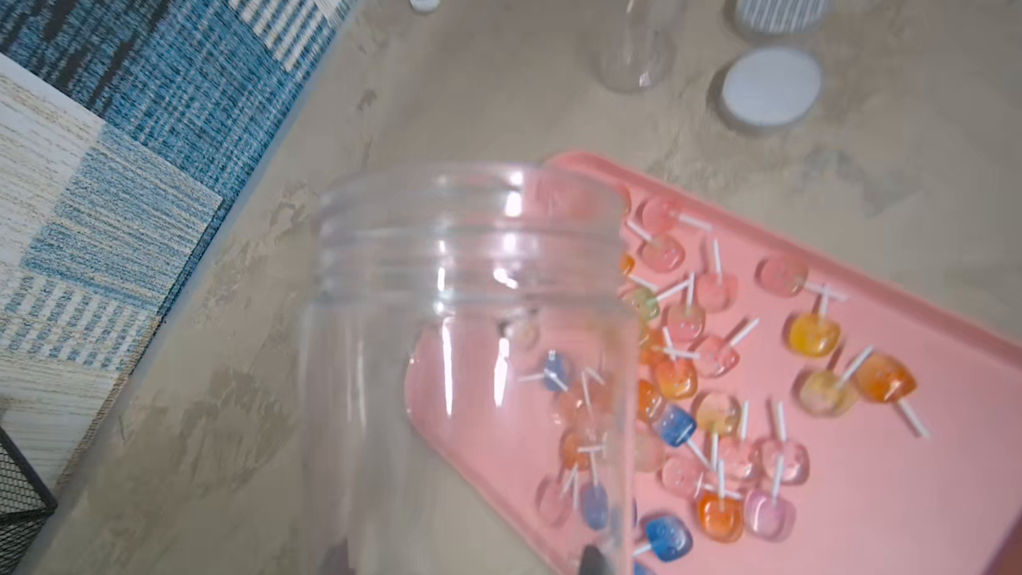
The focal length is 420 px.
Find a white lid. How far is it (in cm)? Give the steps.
Location: (774, 78)
Endpoints: (771, 47), (771, 127)
Size in pixels = 127 - 47 = 80 px
Actual size ≈ 5.3 cm
Distance from the camera = focal length * actual size / size in pixels = 420 * 5.3 / 80 = 27.8 cm
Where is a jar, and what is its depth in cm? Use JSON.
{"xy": [468, 510], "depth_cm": 6.7}
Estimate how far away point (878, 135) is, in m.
0.246
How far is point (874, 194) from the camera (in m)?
0.240
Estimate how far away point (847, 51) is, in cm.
26.3
